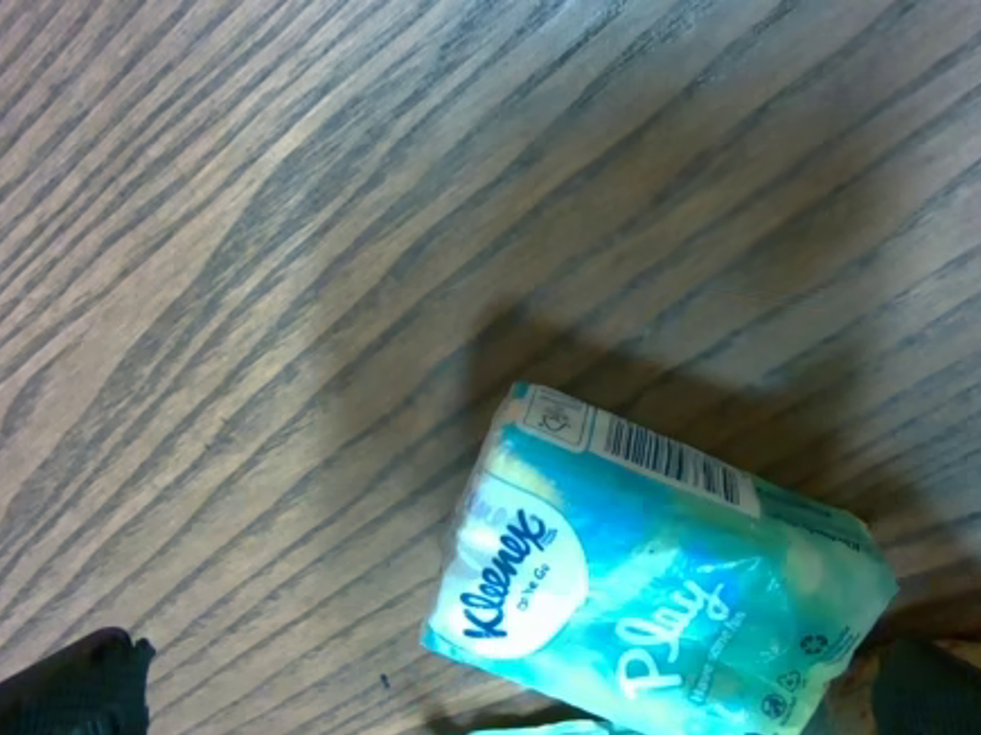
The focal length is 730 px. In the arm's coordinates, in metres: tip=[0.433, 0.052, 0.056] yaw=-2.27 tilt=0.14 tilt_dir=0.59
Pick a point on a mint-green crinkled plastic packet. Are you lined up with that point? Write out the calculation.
Mint-green crinkled plastic packet: pixel (661, 589)
Spot straight below the gripper: (554, 530)
Offset right in the image ~ 0.019 m
Offset up in the image ~ -0.010 m
Image right, in the arm's axes = (cos(yaw), sin(yaw)) = (cos(-2.27), sin(-2.27)) = (-0.644, -0.765)
Image up, in the arm's axes = (-sin(yaw), cos(yaw)) = (0.765, -0.644)
Move = offset right * image right + offset up * image up = 0.019 * (-0.644, -0.765) + (-0.010) * (0.765, -0.644) = (-0.020, -0.008) m
New position = tip + move = (0.433, 0.052) + (-0.020, -0.008) = (0.413, 0.044) m
Distance to move = sqrt((-0.020)**2 + (-0.008)**2) = 0.022 m
Lined up (within 0.02 m)? 0.022 >= 0.02, so no
